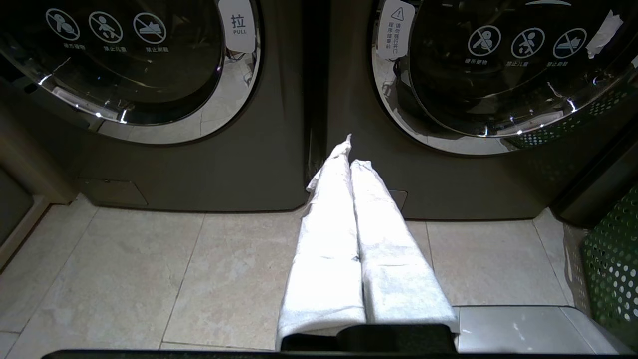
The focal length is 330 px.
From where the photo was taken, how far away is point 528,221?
39.56 inches

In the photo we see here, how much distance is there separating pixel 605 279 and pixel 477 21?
72.1 cm

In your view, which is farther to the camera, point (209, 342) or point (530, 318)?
point (209, 342)

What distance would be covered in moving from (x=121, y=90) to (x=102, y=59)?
7.5cm

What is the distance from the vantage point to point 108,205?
3.243 ft

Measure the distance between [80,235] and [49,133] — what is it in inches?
12.99

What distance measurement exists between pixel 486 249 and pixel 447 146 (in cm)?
38.8

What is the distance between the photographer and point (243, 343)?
782mm

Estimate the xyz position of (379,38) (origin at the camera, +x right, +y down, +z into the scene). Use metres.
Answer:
(0.106, -0.250, 0.575)

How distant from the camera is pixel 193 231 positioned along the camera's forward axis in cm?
97.3

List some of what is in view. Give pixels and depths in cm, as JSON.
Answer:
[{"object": "basket", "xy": [613, 265], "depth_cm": 79.9}]

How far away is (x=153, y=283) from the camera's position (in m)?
0.870

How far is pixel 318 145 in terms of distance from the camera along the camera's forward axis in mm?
860

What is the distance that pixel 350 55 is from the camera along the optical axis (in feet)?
2.017

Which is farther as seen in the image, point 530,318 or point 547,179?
point 547,179

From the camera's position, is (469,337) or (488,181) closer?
(469,337)

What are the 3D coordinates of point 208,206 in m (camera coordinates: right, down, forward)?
(-0.323, 0.069, 0.975)

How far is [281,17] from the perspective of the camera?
57.8 cm
